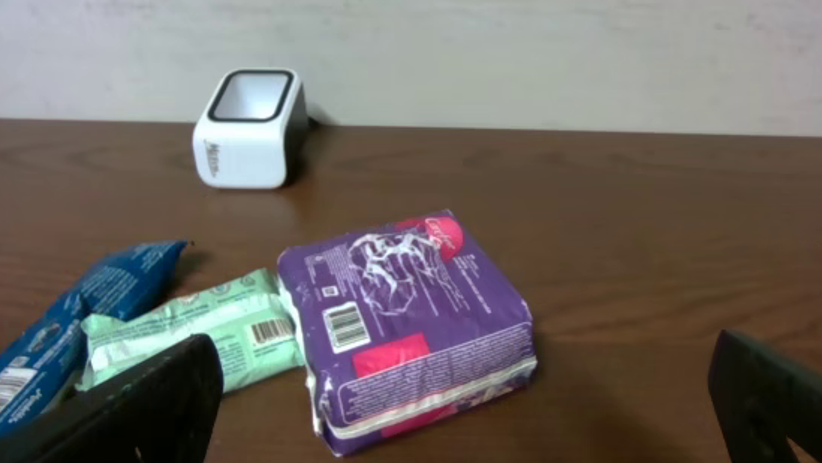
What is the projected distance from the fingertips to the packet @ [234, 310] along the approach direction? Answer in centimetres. about 16.4 cm
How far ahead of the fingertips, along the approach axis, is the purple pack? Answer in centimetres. about 13.0 cm
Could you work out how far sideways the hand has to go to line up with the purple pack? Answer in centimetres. 2.4 cm left
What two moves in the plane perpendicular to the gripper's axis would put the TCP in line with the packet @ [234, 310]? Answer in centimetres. 13.5 cm left, then 10.9 cm down
